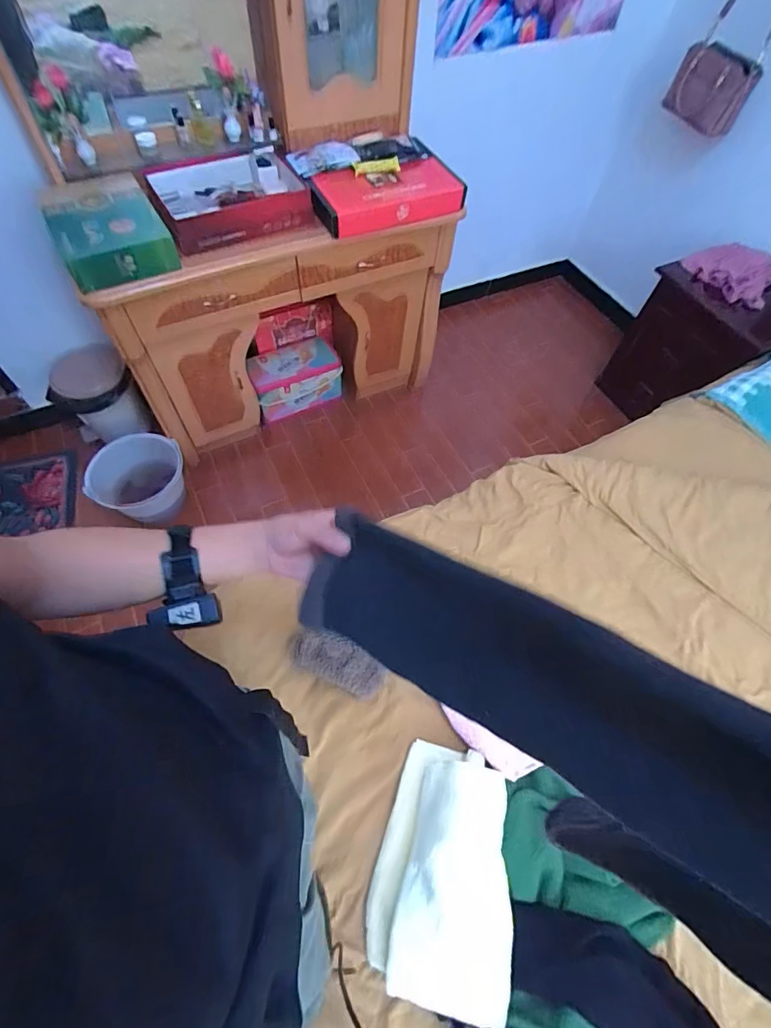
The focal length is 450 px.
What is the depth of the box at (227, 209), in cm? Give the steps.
Edges: (158, 214), (301, 179)
Physical size ≈ 40.7 cm
Apparent size = √((301 − 158)² + (214 − 179)²) = 147 px
Distance from the camera = focal length × physical size ÷ apparent size = 450 × 40.7 ÷ 147 = 124.6 cm
